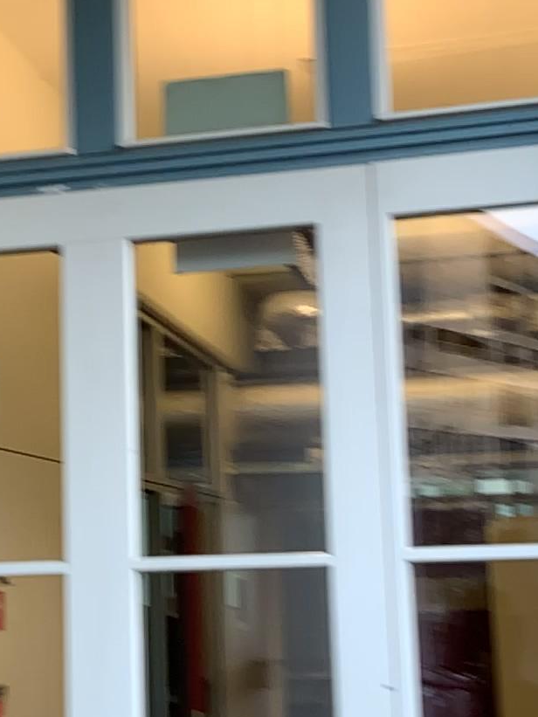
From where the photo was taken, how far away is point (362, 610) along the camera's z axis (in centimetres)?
303

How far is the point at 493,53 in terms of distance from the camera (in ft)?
15.8

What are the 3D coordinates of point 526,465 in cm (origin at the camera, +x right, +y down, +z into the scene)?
(56, 24, 310)

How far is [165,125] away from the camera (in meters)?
3.40

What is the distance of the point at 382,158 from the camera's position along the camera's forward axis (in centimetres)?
319

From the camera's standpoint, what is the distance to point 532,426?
314 centimetres

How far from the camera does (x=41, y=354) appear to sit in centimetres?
403

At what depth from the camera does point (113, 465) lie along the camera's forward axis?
10.5 ft

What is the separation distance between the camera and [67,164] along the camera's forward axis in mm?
3372

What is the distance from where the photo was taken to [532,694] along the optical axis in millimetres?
3010
